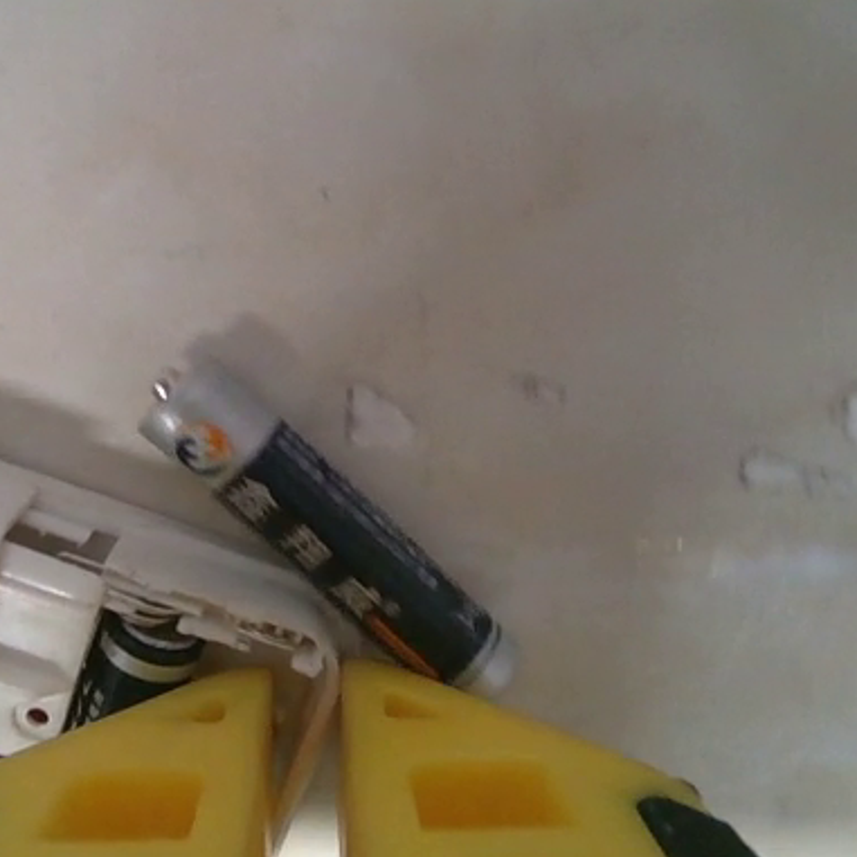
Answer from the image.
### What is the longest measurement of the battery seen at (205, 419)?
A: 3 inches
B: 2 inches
B

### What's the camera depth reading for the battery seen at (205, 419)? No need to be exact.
3 inches

